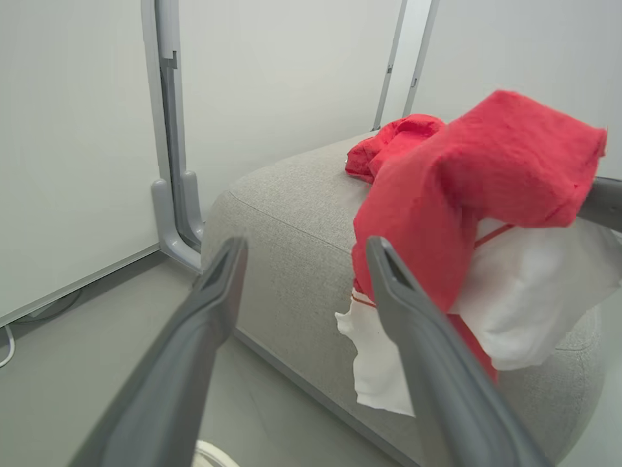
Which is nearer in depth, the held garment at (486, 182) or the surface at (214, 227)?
held garment at (486, 182)
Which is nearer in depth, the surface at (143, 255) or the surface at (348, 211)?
surface at (348, 211)
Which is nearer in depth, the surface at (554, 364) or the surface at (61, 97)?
surface at (554, 364)
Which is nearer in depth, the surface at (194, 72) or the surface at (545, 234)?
surface at (545, 234)
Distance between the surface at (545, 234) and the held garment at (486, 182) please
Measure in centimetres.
7.3
